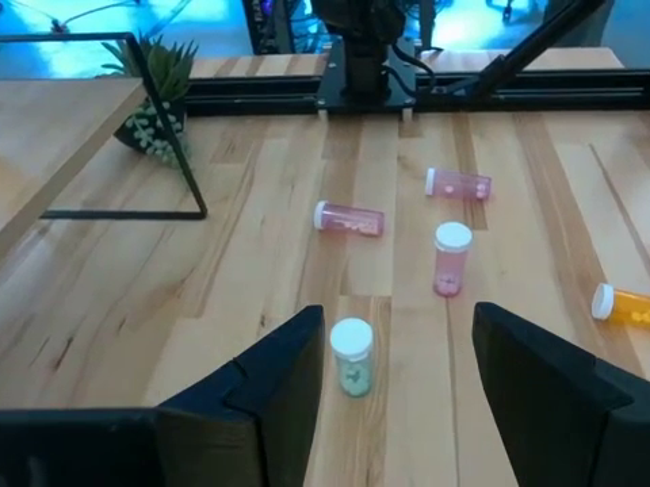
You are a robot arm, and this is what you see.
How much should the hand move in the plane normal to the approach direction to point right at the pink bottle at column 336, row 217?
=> 3.1 cm left and 5.8 cm down
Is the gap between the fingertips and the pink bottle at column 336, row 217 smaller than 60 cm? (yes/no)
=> yes
